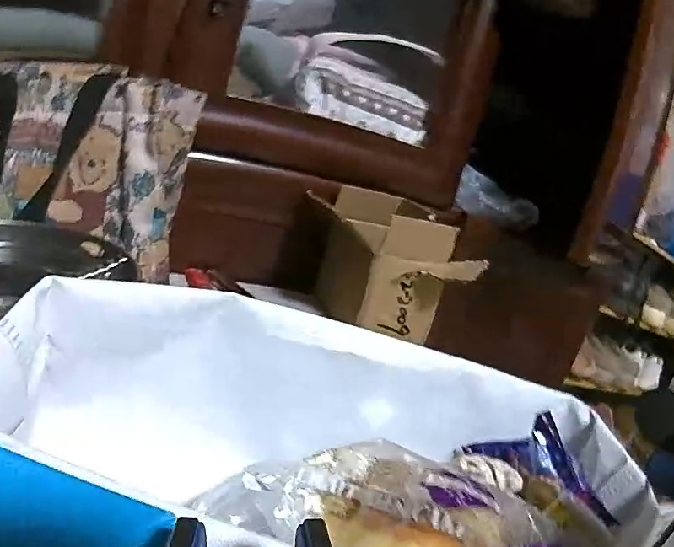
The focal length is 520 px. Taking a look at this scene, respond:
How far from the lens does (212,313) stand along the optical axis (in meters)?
0.261

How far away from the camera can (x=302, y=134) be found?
1.937 feet

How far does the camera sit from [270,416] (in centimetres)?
27.8

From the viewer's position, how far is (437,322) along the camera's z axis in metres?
0.722

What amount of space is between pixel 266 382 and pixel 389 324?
27.5 cm

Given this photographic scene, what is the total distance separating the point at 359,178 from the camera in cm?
63.5

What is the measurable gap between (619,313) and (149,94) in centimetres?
106.7

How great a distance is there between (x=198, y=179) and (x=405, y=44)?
1.035 feet

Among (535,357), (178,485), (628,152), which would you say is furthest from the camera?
(535,357)

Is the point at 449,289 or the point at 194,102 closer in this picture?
the point at 194,102

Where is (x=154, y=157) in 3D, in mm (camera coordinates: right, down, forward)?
(-144, -101, 403)

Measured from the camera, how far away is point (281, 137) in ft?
1.907

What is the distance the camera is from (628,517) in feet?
0.759

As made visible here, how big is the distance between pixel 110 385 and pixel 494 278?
59.7 cm

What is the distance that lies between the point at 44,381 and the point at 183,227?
1.192ft

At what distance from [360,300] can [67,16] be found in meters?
0.454

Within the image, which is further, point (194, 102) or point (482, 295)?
point (482, 295)

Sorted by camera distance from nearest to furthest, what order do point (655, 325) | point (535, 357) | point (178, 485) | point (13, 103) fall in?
point (178, 485)
point (13, 103)
point (535, 357)
point (655, 325)

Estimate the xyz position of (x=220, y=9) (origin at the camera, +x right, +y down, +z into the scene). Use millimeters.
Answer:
(-110, -294, 506)

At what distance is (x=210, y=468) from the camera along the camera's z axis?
0.269m

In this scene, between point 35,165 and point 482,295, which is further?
point 482,295

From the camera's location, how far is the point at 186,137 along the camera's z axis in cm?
44.4

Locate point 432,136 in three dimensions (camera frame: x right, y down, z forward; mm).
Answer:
(126, -182, 656)
